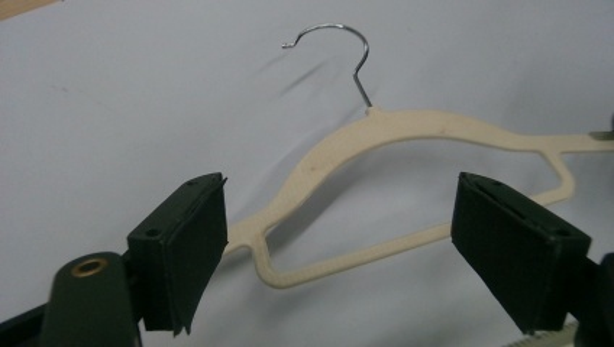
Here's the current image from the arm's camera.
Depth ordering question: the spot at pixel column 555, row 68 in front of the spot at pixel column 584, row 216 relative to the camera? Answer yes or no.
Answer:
no
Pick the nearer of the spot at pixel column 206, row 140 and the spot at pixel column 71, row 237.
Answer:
Of the spot at pixel column 206, row 140 and the spot at pixel column 71, row 237, the lower depth value goes to the spot at pixel column 71, row 237.
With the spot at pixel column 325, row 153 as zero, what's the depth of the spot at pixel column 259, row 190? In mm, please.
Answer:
Taking the spot at pixel column 325, row 153 as the reference, the spot at pixel column 259, row 190 is farther away by 28 mm.
